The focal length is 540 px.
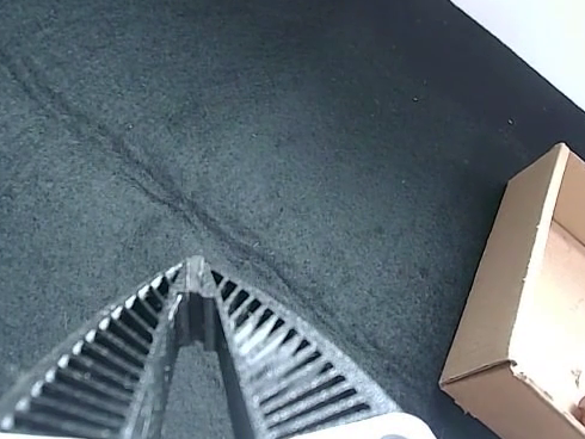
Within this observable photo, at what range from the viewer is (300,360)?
0.332ft

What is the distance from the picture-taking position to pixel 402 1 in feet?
1.907

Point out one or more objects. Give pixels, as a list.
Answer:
- box [529,280]

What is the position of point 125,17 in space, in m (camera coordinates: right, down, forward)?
(-0.118, -0.144, 0.375)

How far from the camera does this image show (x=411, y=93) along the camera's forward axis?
47.5cm

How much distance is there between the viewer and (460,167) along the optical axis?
0.439 m

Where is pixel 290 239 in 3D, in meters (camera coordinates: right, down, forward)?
(-0.001, 0.012, 0.319)

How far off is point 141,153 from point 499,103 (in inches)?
14.59

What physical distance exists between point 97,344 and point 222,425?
6.46 inches

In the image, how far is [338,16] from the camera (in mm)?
507

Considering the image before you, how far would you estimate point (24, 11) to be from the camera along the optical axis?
33.6cm

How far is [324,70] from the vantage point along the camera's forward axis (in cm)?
44.1

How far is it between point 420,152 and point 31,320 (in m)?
0.306

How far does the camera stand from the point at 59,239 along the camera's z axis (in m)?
0.260

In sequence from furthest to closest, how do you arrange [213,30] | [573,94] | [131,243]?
[573,94]
[213,30]
[131,243]

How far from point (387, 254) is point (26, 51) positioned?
0.255 metres

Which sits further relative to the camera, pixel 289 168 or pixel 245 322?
pixel 289 168
